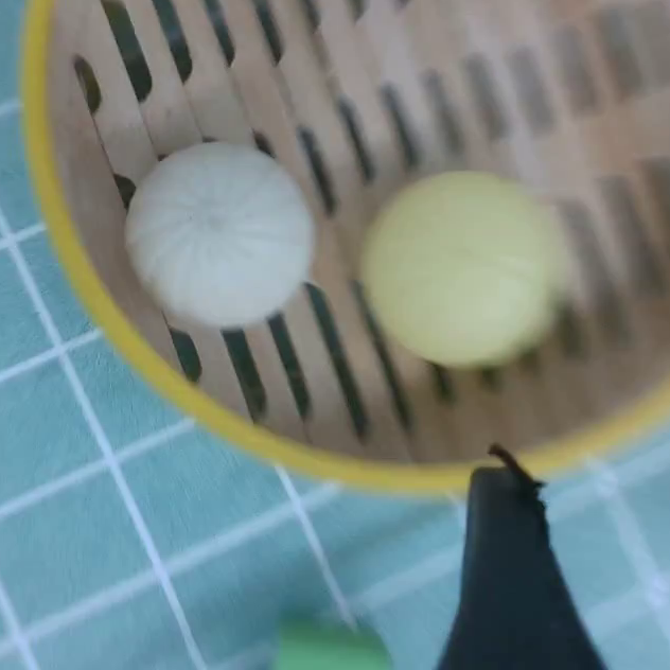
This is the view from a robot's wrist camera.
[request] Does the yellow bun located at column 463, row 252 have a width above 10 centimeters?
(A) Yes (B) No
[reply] B
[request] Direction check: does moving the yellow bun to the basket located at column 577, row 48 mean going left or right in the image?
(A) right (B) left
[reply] A
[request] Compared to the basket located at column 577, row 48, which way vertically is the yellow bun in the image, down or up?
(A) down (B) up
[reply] A
